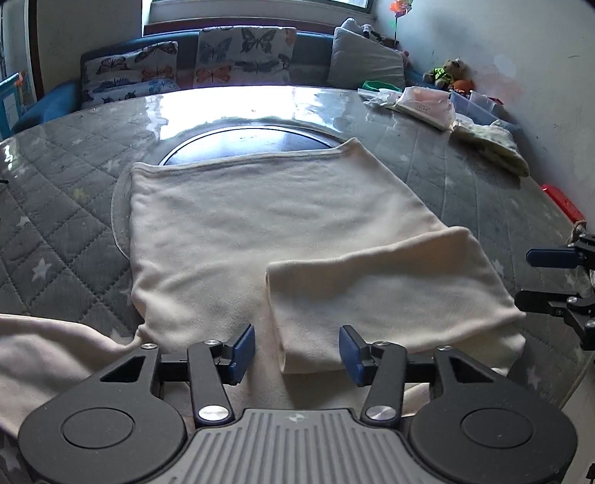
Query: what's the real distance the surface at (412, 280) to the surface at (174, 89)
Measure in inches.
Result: approximately 65.1 inches
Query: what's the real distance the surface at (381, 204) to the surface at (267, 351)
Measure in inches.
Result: approximately 7.7 inches
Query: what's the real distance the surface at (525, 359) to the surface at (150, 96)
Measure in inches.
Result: approximately 27.3 inches
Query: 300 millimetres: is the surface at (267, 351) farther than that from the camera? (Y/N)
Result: N
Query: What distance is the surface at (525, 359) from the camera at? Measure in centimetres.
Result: approximately 17.5 centimetres
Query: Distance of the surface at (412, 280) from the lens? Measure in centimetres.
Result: approximately 20.3 centimetres
